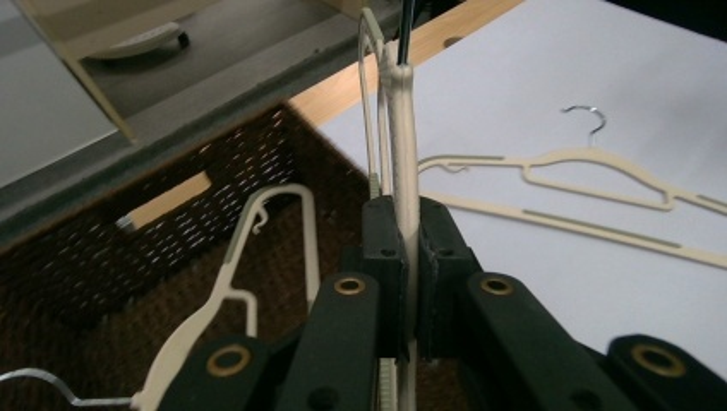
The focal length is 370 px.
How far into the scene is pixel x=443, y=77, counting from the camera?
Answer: It's roughly 53.4 cm from the lens.
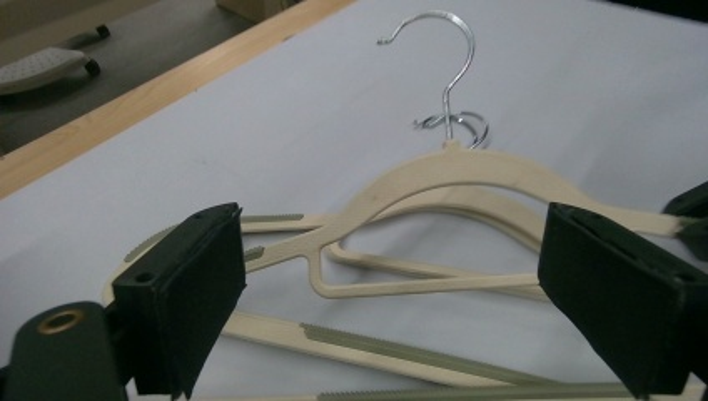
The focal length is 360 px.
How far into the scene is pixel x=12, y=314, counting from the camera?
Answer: It's roughly 22.7 cm from the lens.
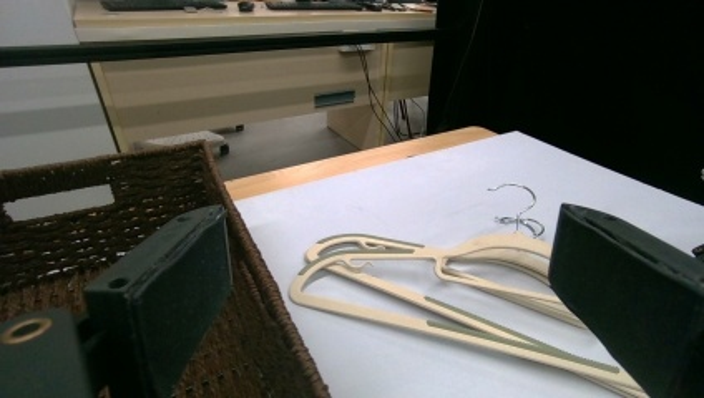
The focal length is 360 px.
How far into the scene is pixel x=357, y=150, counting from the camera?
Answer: It's roughly 207.1 cm from the lens.
